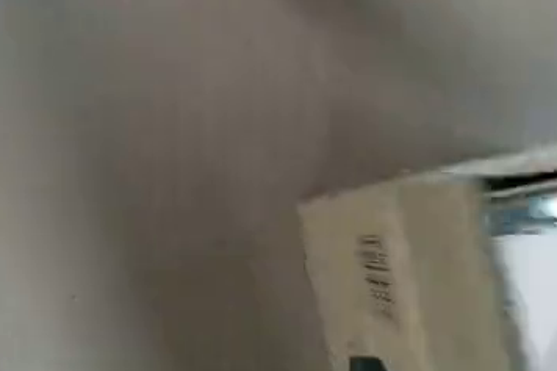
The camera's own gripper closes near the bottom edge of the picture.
Q: How far forward must the end effector still travel before its fingertips draw level with the box at [402, 268] in millimetres? Reply in plain English.
A: For the fingertips to be even with the box at [402, 268], the arm must advance 183 millimetres.
Q: Side offset from my fingertips to the box at [402, 268] in millimetres? Reply in plain English.
A: Centering the tool tip on the box at [402, 268] calls for a sideways translation of 115 millimetres right.
